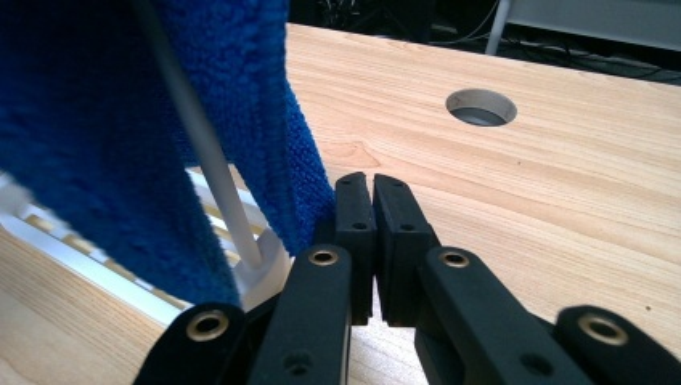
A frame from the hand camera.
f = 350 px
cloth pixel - column 310, row 209
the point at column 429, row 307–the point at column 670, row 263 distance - 164 mm
